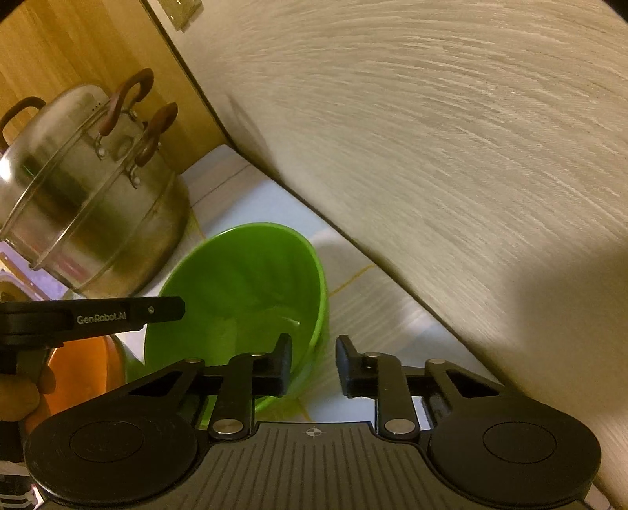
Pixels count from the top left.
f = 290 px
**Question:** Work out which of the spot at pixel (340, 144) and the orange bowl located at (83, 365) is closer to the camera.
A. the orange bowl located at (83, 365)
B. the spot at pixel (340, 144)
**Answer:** B.

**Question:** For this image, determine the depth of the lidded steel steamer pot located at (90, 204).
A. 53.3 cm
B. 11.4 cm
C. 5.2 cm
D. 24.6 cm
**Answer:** D.

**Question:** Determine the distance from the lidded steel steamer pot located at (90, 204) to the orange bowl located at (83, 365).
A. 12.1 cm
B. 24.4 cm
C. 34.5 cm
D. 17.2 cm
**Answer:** D.

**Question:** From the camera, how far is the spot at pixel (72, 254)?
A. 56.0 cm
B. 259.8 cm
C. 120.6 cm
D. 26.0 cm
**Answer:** D.

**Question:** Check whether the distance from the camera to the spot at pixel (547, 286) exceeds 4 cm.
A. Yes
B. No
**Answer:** A.

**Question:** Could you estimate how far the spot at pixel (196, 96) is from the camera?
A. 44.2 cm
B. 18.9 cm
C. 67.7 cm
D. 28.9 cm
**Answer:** A.

